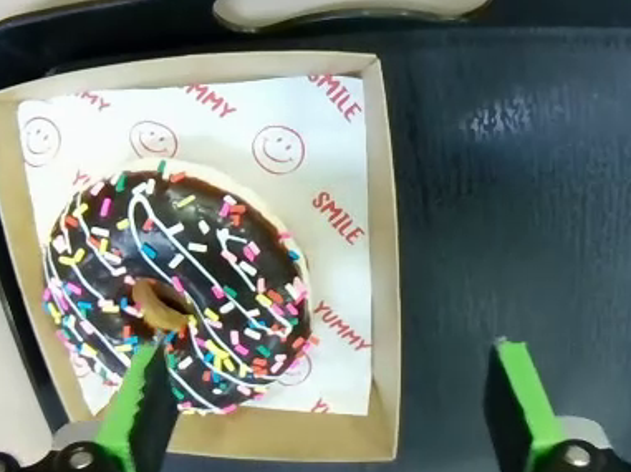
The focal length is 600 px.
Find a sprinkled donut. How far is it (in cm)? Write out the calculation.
Location: (163, 227)
Opposite edges: (80, 192), (272, 384)
Span in pixels = sqrt((272 - 80)**2 + (384 - 192)**2) = 272 px
Actual span ~ 8.7 cm
Distance = focal length * actual span / span in pixels = 600 * 8.7 / 272 = 19.2 cm
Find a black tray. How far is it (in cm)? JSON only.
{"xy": [587, 123], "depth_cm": 18.7}
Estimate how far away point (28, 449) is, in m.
0.286
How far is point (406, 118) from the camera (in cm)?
19.3
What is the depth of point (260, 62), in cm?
16.4
